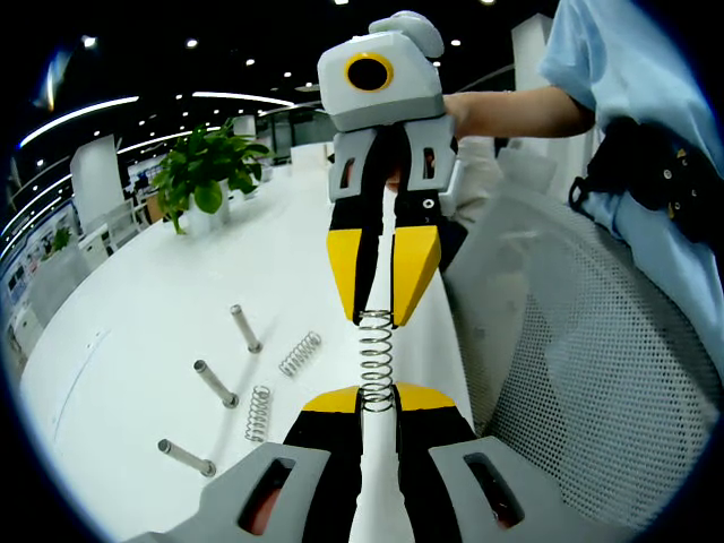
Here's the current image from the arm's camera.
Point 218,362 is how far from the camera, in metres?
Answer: 0.214 metres
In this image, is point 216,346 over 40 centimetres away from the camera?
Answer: nope
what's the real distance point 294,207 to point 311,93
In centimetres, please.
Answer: 597.4 centimetres
